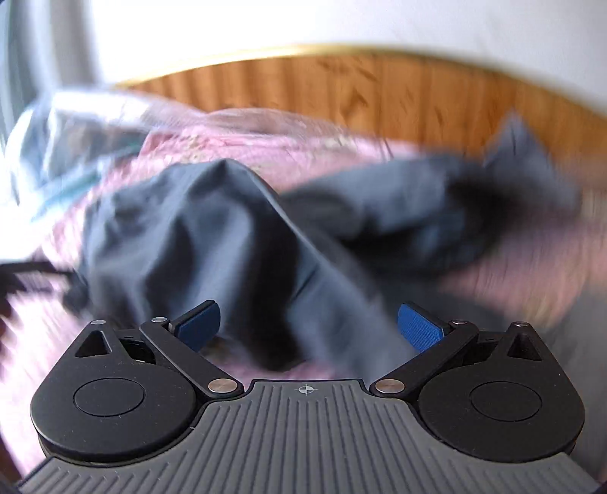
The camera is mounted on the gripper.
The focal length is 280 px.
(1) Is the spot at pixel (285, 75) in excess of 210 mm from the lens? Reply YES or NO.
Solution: YES
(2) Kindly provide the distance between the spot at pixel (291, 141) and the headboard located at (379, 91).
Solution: 226 mm
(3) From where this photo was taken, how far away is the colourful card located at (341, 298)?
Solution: colourful card not found
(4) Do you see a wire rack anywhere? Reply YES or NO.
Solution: NO
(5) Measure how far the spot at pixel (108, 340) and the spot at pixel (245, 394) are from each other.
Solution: 52 mm
